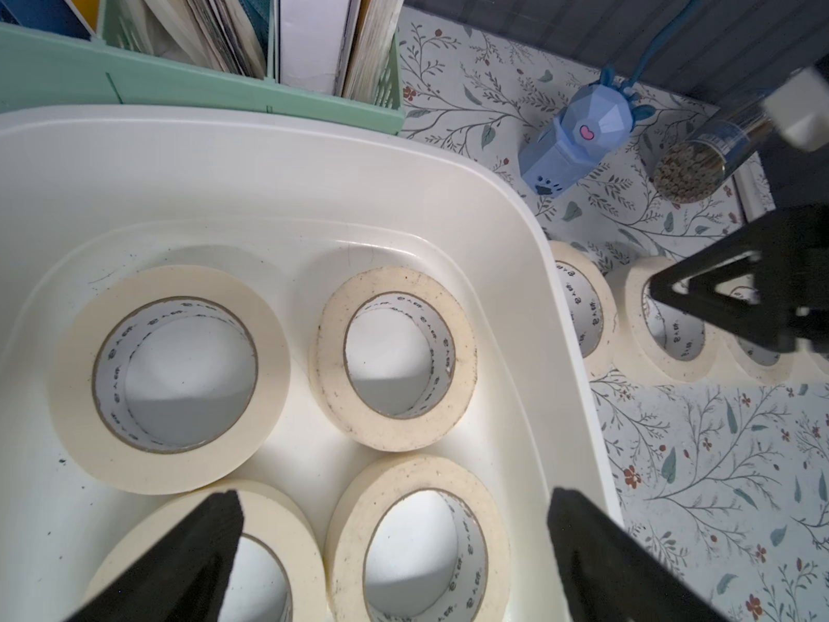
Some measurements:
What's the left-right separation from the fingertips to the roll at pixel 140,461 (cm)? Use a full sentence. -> To line the gripper up with the roll at pixel 140,461, it needs to move 12.8 centimeters to the left.
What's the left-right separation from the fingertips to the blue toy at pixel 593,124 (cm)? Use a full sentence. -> To line the gripper up with the blue toy at pixel 593,124, it needs to move 17.2 centimeters to the right.
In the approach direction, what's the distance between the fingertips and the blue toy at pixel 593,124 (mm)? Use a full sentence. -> Moving straight along its axis, the tool tip reaches the level of the blue toy at pixel 593,124 after 268 millimeters.
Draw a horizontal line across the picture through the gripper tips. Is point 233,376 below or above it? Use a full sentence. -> Point 233,376 appears above the gripper tips in the picture.
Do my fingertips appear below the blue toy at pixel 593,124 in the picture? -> Yes.
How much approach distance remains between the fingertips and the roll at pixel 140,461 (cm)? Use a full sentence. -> Moving straight along its axis, the tool tip reaches the level of the roll at pixel 140,461 after 6.5 centimeters.
